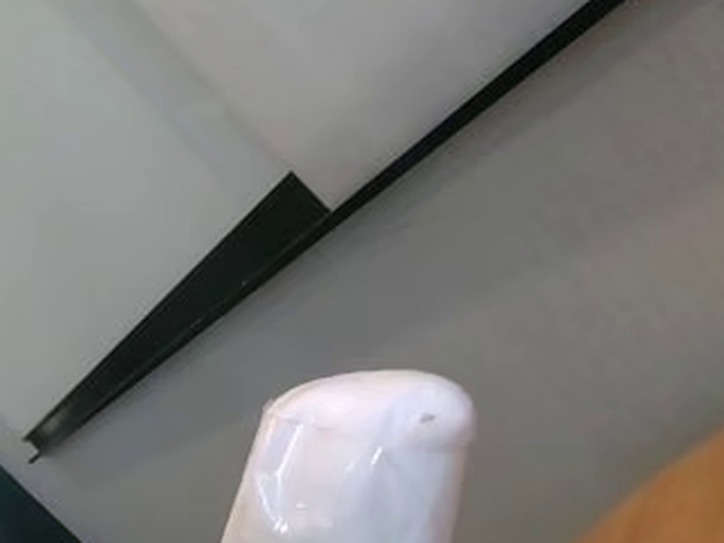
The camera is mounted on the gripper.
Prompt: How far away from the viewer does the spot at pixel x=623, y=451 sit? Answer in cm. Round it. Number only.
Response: 75

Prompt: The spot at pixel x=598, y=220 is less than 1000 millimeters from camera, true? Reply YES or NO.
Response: YES

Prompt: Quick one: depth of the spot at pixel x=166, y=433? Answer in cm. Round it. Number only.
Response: 131

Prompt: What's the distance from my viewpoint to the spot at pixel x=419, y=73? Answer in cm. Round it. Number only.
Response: 58

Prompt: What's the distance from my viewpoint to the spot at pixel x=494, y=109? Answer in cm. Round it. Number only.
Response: 60

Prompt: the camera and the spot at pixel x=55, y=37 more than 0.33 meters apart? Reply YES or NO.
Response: YES

